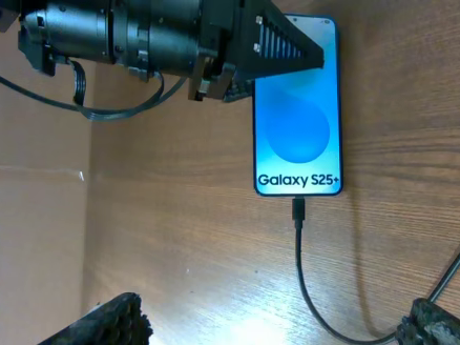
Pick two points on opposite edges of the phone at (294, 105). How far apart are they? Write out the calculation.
Actual size ~ 7.3 cm
Opposite edges: (253, 106), (339, 104)
Apparent size = sqrt((339 - 253)**2 + (106 - 104)**2) = 86 px
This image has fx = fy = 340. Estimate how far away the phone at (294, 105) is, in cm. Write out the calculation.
Depth = focal length * actual size / apparent size = 340 * 7.3 / 86 = 28.9 cm
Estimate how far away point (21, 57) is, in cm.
71.4
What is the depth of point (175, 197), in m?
0.505
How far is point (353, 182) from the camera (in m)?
0.289
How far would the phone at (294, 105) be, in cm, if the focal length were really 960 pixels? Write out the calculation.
Depth = focal length * actual size / apparent size = 960 * 7.3 / 86 = 81.5 cm
